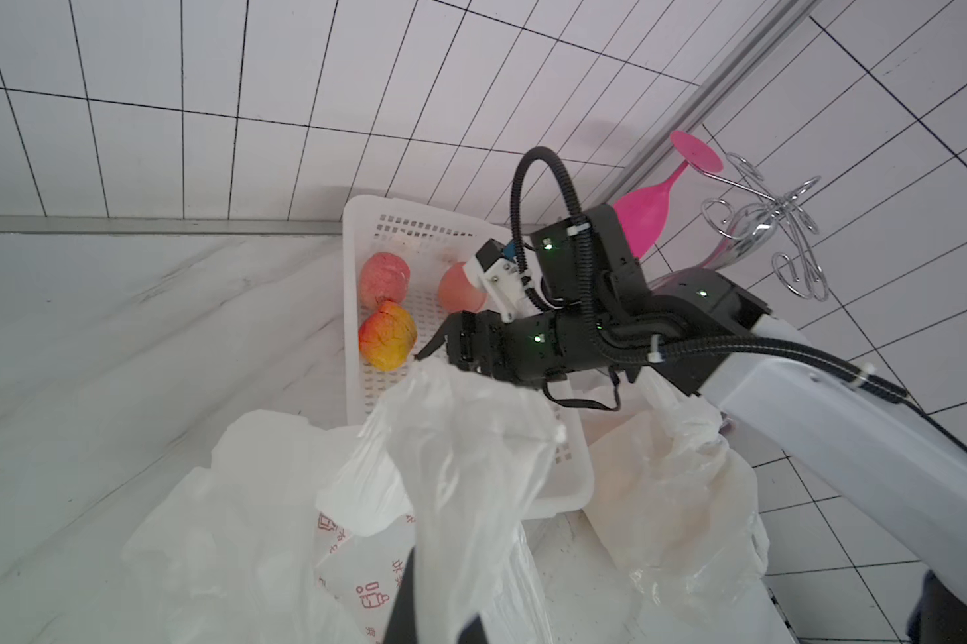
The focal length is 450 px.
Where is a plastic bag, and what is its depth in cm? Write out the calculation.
Location: (672, 514)
Edge pixels: (599, 537), (741, 458)
Apparent size = √((741 - 599)² + (537 - 458)²) = 162 px
Actual size ≈ 16.7 cm
Depth = focal length · actual size / apparent size = 450 · 16.7 / 162 = 46.4 cm
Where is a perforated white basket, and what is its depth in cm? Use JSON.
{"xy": [434, 238], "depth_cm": 59.8}
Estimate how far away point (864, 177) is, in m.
0.55
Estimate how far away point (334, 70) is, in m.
0.47
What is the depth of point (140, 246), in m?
0.50
